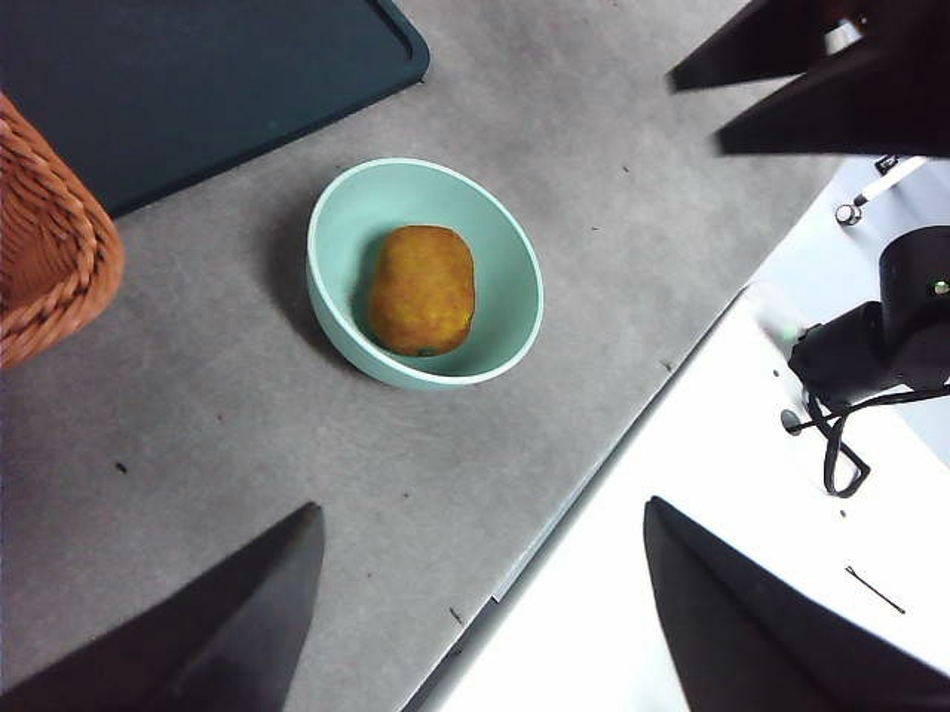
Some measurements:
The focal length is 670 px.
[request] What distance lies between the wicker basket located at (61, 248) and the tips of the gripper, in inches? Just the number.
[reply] 8.2
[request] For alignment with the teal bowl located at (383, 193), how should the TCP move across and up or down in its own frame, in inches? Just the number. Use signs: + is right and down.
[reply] -2.1, -1.1
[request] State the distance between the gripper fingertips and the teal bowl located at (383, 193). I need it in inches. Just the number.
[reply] 10.1
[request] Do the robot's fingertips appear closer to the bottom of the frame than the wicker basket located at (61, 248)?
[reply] yes
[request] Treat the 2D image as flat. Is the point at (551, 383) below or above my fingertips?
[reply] above
